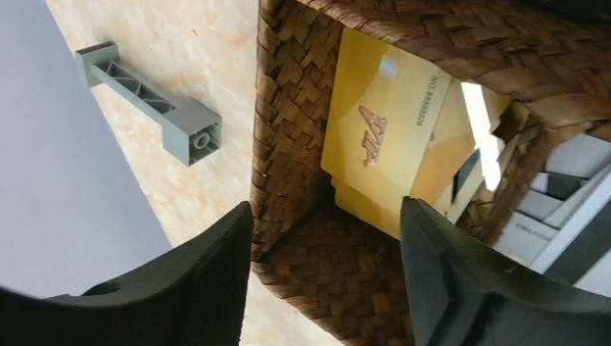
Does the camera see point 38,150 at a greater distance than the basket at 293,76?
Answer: Yep.
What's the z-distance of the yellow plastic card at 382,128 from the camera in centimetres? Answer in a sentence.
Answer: The yellow plastic card at 382,128 is at a depth of 19.9 cm.
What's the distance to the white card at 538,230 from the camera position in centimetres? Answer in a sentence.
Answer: The range from the camera to the white card at 538,230 is 17.8 cm.
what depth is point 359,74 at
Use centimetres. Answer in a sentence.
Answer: The distance between the lens and point 359,74 is 19.2 cm.
